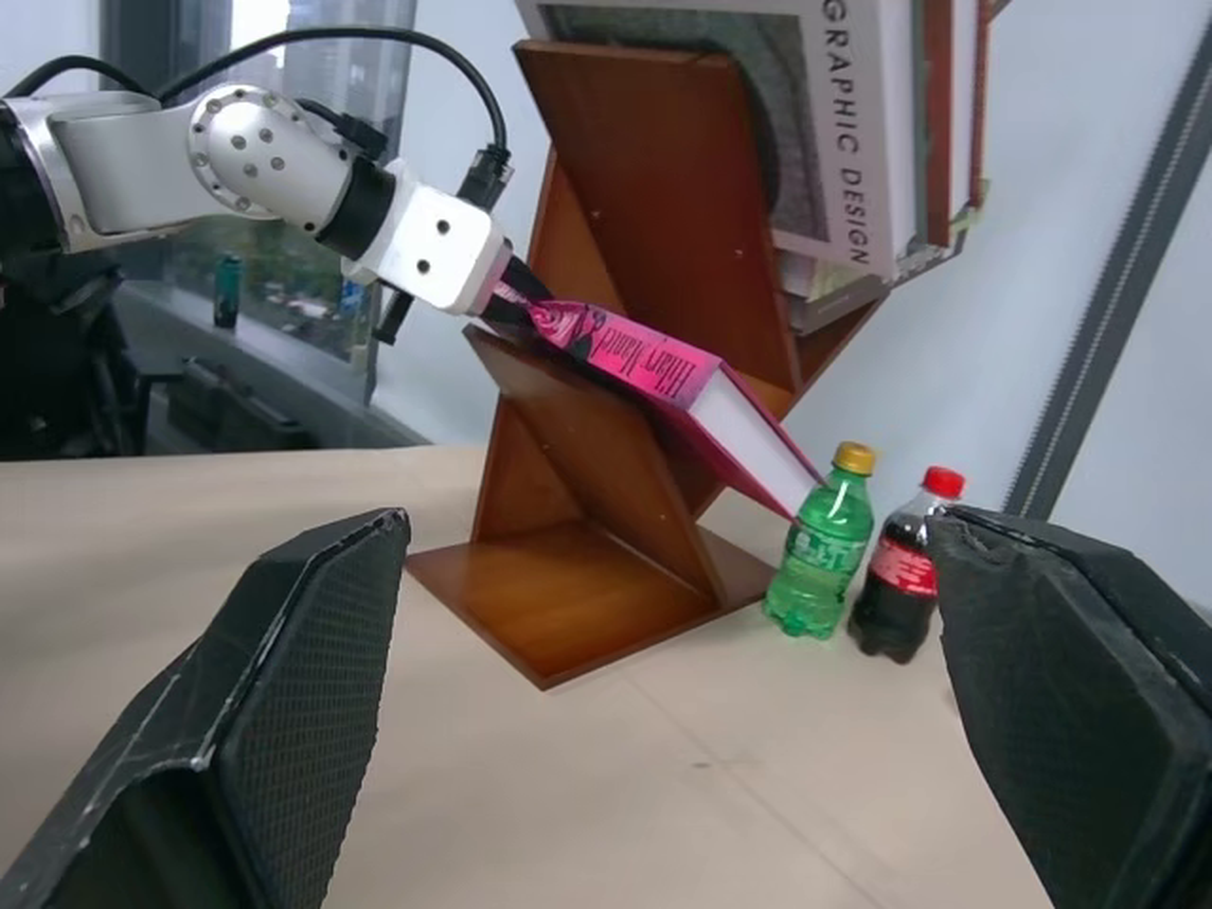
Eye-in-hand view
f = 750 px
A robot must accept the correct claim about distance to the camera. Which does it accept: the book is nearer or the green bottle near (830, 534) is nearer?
the book is nearer

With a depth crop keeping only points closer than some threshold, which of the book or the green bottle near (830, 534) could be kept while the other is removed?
the book

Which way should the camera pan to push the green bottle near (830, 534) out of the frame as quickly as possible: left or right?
left

